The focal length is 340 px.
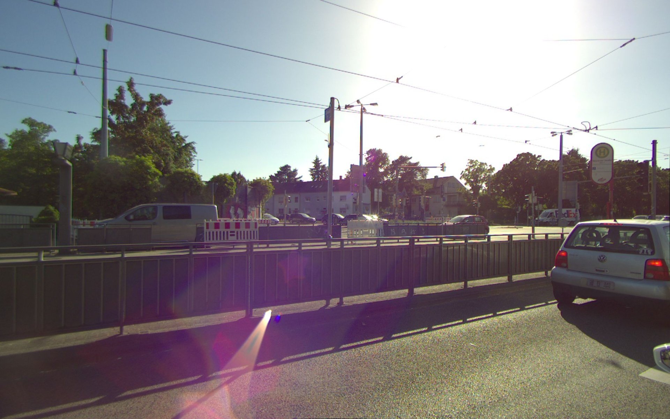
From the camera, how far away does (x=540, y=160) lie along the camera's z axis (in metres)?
76.1

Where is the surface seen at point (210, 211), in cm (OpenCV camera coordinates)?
(-566, -3, 1526)

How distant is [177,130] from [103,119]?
29.5 m

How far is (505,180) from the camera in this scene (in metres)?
71.3

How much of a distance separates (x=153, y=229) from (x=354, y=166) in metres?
23.6

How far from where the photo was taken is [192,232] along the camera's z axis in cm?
1482

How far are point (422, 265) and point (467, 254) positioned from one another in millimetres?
1261

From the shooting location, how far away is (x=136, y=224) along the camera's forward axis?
13.7 metres

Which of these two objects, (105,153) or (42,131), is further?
(42,131)

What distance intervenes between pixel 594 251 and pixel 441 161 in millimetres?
33465

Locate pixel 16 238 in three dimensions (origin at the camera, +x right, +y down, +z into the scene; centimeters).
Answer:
(-974, 76, 1043)

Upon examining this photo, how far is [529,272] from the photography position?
7.93 metres

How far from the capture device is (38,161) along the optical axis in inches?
1394

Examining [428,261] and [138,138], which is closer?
[428,261]

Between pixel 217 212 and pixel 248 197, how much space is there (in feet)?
61.4

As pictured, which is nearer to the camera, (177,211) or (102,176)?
(177,211)

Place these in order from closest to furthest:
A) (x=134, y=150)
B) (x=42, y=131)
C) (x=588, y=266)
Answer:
1. (x=588, y=266)
2. (x=134, y=150)
3. (x=42, y=131)

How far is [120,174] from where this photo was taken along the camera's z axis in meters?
19.5

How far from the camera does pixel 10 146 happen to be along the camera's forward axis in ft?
142

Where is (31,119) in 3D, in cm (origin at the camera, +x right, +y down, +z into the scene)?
(-3199, -926, 3593)

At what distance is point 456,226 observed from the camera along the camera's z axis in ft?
66.9

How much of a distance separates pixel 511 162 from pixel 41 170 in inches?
2893

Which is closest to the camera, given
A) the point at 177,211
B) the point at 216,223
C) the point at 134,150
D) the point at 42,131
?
the point at 216,223
